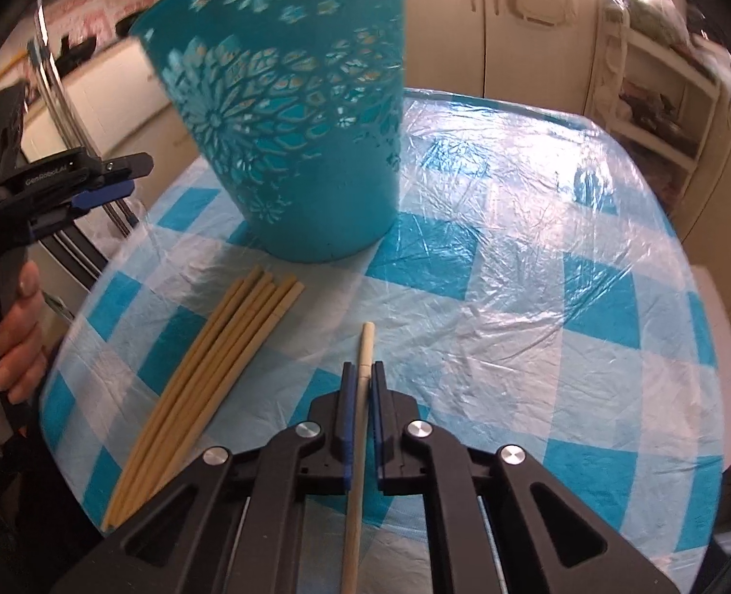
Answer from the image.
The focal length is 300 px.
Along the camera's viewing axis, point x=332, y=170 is 4.7 in out.
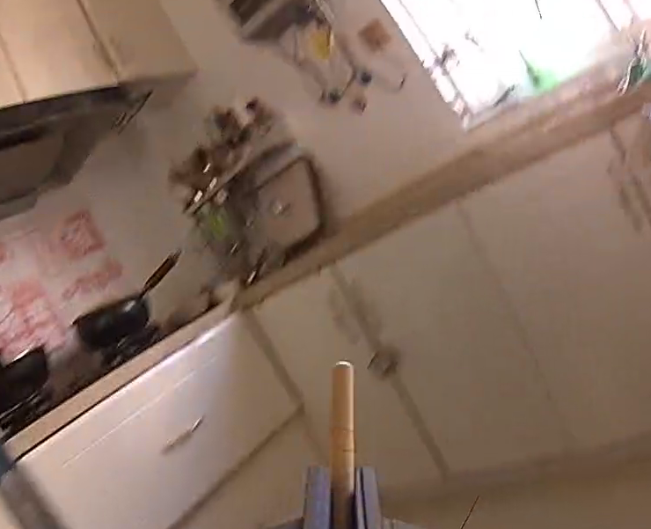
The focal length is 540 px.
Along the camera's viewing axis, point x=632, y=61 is 49.4 in out.
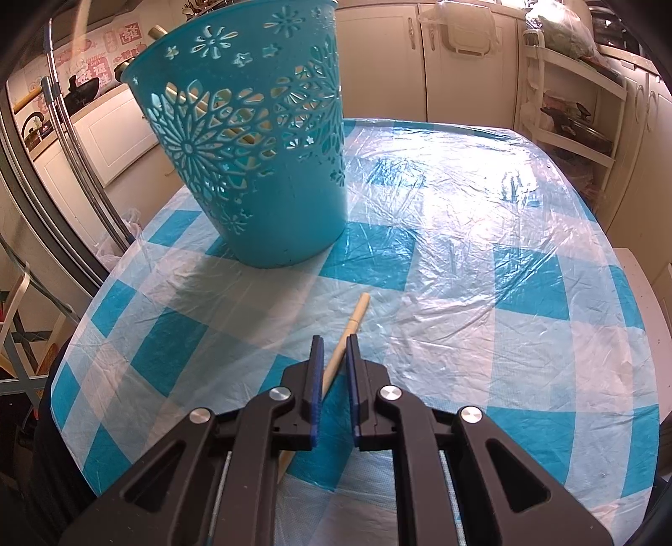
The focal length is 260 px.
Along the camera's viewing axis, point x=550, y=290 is 4.8 in out.
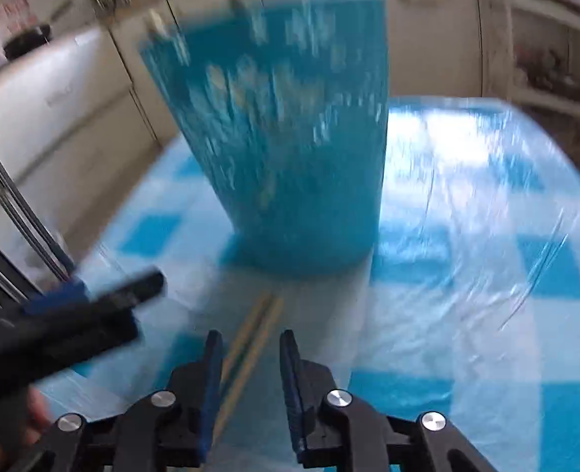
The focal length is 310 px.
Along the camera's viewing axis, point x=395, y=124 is 12.7 in out.
